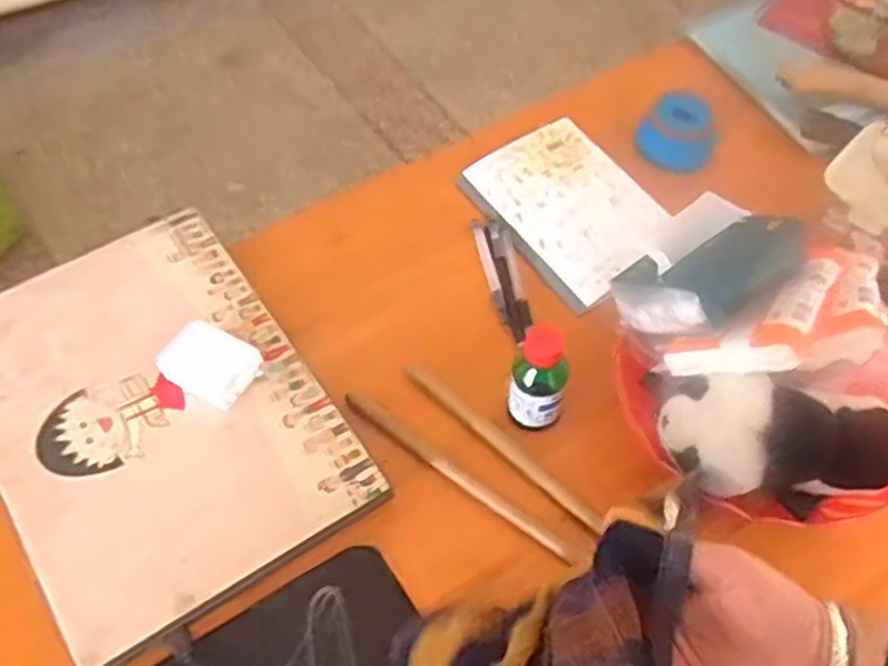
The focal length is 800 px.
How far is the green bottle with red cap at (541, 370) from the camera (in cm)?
61.5
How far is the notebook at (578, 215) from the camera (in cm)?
76.6
